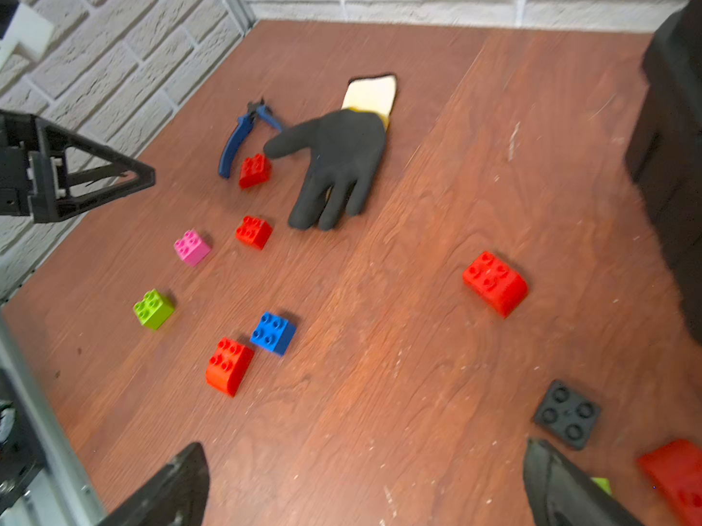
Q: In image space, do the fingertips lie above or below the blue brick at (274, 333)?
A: Below.
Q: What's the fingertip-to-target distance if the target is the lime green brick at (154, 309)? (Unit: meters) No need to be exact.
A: Approximately 0.39 metres.
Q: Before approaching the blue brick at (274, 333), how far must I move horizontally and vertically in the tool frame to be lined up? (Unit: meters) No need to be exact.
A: Left by 0.10 metres, down by 0.10 metres.
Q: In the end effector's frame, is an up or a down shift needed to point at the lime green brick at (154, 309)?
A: Down.
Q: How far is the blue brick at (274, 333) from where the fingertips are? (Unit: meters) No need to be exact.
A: Approximately 0.25 metres.
